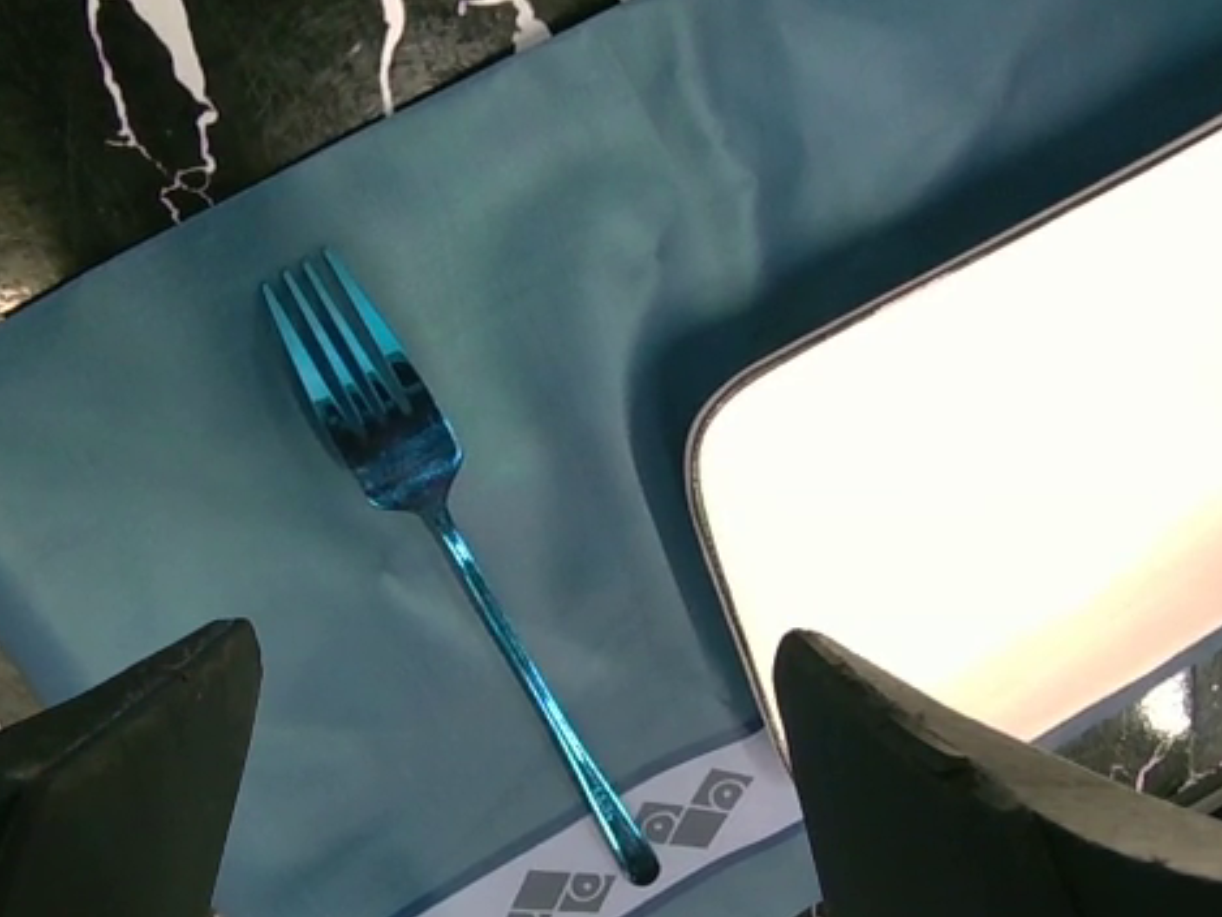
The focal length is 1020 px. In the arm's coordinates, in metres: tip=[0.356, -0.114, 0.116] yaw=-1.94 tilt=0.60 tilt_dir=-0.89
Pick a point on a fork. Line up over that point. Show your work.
Fork: pixel (384, 425)
Spot straight below the gripper: (393, 474)
Offset right in the image ≈ -0.001 m
Offset up in the image ≈ 0.011 m
Image right, in the arm's axes = (cos(yaw), sin(yaw)) = (cos(-1.94), sin(-1.94)) = (-0.361, -0.933)
Image up, in the arm's axes = (-sin(yaw), cos(yaw)) = (0.933, -0.361)
Move = offset right × image right + offset up × image up = -0.001 × (-0.361, -0.933) + 0.011 × (0.933, -0.361) = (0.011, -0.003) m
Target = tip + move = (0.356, -0.114) + (0.011, -0.003) = (0.367, -0.117) m
Length of the move = √(0.011² + (-0.003)²) = 0.011 m
Lined up already (within 0.02 m)? 0.011 < 0.02, so yes
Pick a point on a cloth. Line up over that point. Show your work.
Cloth: pixel (657, 196)
Spot straight below the gripper: (393, 474)
Offset right in the image ≈ 0.066 m
Offset up in the image ≈ 0.059 m
Image right, in the arm's axes = (cos(yaw), sin(yaw)) = (cos(-1.94), sin(-1.94)) = (-0.361, -0.933)
Image up, in the arm's axes = (-sin(yaw), cos(yaw)) = (0.933, -0.361)
Move = offset right × image right + offset up × image up = 0.066 × (-0.361, -0.933) + 0.059 × (0.933, -0.361) = (0.031, -0.083) m
Target = tip + move = (0.356, -0.114) + (0.031, -0.083) = (0.387, -0.197) m
Length of the move = √(0.031² + (-0.083)²) = 0.089 m
Lined up already (within 0.02 m)? 0.089 ≥ 0.02, so no
